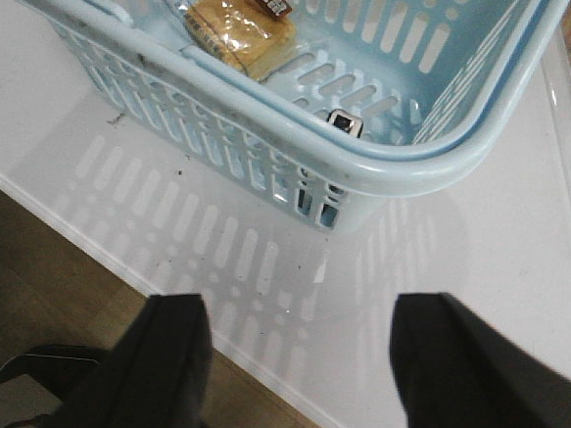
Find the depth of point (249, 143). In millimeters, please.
about 297 millimetres
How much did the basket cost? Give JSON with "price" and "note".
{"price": null, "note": "can't tell the price from a photo"}
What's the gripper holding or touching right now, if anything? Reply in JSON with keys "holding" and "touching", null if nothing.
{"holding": null, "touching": null}
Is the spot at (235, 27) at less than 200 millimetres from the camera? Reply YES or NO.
NO
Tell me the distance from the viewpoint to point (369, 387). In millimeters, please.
about 351 millimetres
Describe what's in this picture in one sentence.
A light blue slotted plastic basket with a packaged brownish item and a small dark and white object in it sits on a glossy white surface, with two dark, blurry gripper fingers at the bottom of the frame.
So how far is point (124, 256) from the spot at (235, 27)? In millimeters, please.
about 202 millimetres
